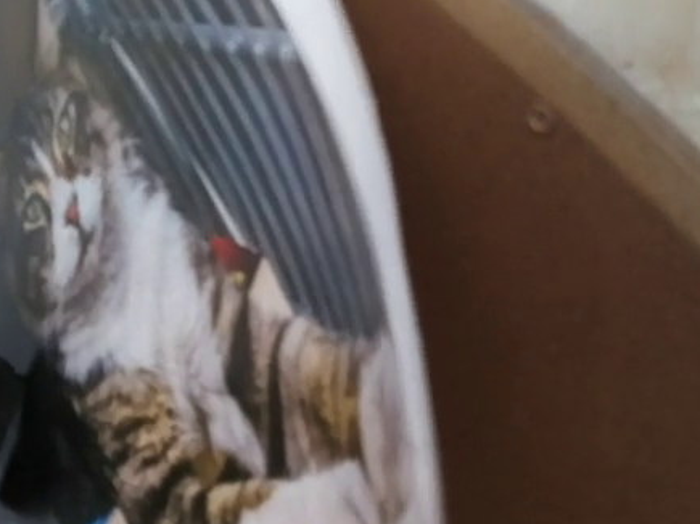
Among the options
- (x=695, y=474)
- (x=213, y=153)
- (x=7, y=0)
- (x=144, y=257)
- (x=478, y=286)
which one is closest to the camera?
(x=695, y=474)

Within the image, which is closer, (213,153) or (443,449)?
(443,449)

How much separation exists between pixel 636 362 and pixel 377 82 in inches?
2.73

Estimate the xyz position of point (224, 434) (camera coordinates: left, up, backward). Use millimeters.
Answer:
(30, -41, -194)

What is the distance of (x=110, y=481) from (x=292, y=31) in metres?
0.15

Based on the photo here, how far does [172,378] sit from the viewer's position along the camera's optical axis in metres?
0.21

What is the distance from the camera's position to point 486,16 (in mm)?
133

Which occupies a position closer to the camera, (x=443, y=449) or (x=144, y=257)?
(x=443, y=449)

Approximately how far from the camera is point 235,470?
0.19m

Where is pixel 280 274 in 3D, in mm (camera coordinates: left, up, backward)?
(14, -3, -171)

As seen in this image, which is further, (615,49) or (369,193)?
(369,193)

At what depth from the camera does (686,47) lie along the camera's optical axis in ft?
0.37

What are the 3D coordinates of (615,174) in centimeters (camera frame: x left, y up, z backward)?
(-4.0, 1.3, -11.9)

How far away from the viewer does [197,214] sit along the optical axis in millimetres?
193

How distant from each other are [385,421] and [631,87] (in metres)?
0.07

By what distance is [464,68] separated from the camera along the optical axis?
0.14 meters

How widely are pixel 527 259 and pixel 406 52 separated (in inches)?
1.74

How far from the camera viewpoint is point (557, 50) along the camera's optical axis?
12.5 cm

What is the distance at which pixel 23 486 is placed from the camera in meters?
0.29

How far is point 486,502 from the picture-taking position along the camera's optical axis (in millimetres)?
141

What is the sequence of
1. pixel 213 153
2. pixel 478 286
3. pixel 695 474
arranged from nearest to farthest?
pixel 695 474 → pixel 478 286 → pixel 213 153

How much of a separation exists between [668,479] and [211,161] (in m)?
0.12

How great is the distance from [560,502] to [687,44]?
7.6 cm
